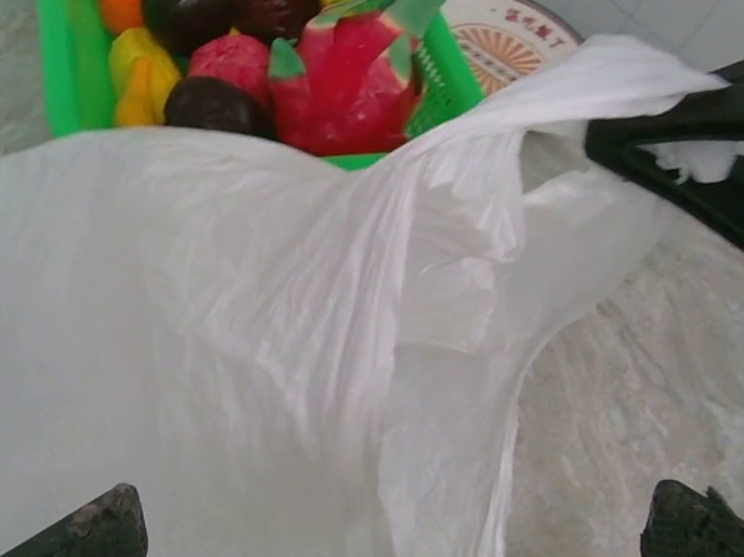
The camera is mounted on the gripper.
Stitching this image onto the left end of a panorama, would the red fruit at pixel (234,59) sit nearer the stitch line than the far edge?
(A) no
(B) yes
-> A
If you covered the half of the photo that doesn't show the part of the basket at pixel (73,37), which half would stay visible, left or right?
(A) left
(B) right
-> A
